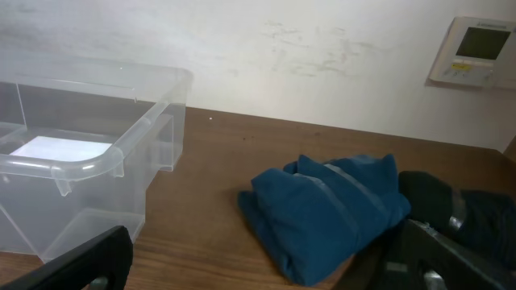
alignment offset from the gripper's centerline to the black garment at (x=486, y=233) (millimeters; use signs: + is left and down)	-285, 163
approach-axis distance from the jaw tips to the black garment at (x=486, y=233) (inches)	7.0
